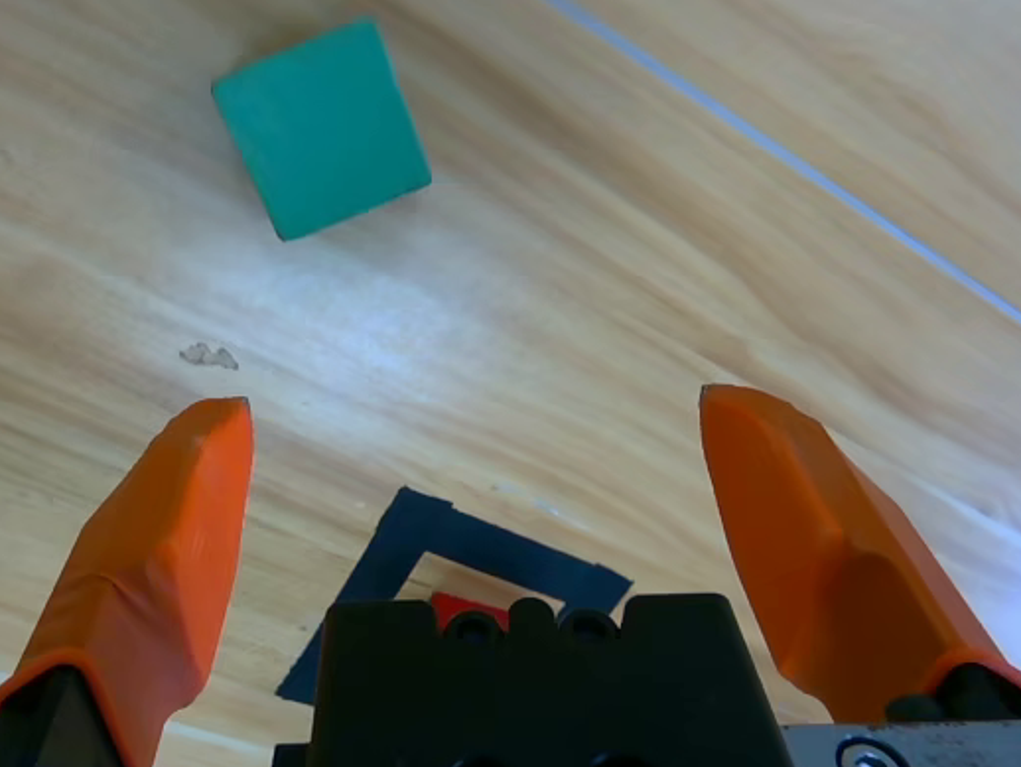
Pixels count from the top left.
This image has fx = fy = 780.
### Confirm or deny: the green cube is wider than 2cm. Return a boolean.
True

